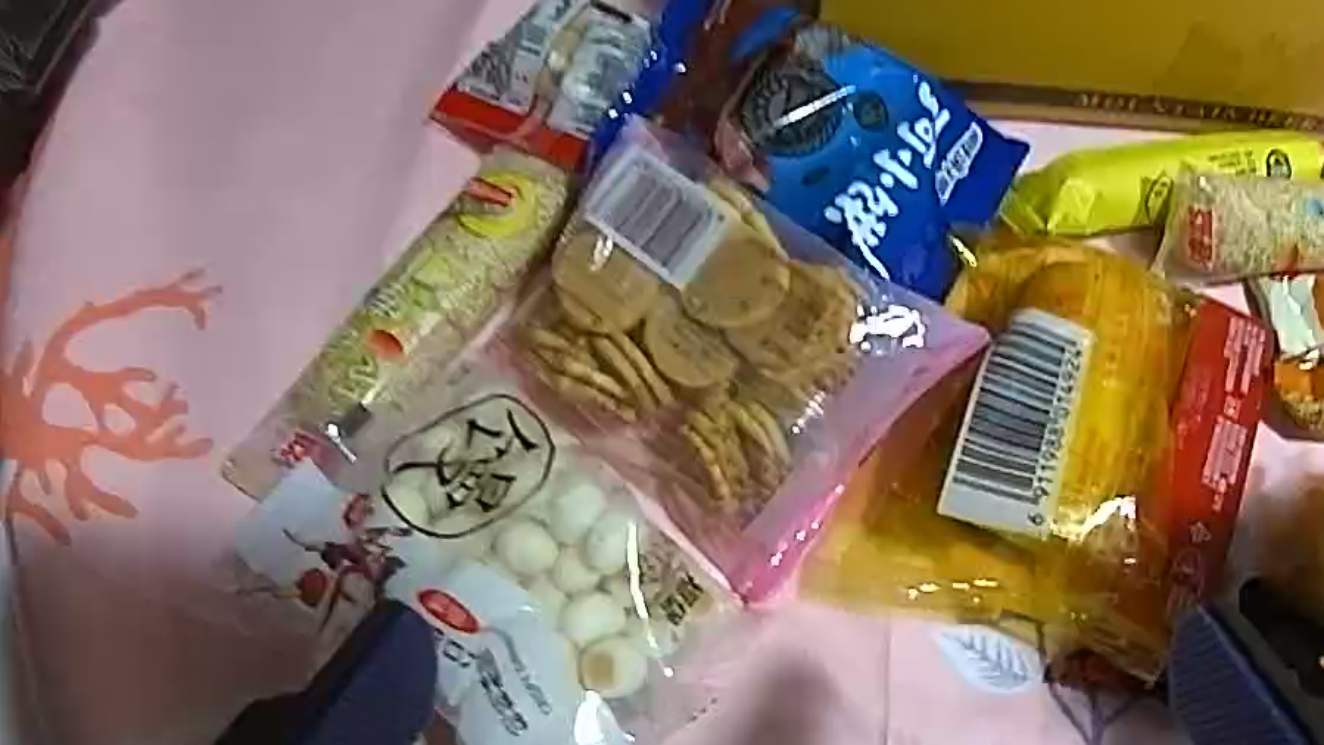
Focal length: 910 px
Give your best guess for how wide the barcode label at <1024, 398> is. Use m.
about 0.024 meters

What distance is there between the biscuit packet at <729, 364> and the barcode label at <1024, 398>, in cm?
about 6.8 centimeters

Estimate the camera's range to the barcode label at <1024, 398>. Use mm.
about 203 millimeters

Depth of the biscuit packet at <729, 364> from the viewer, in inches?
about 8.1 inches

